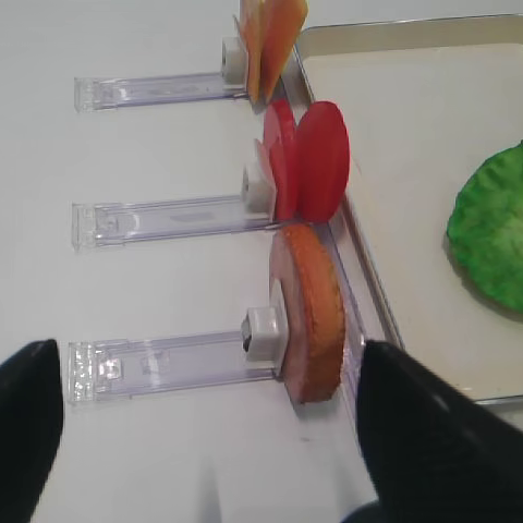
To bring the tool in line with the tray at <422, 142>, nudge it right.
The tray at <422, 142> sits 44 centimeters from the camera.
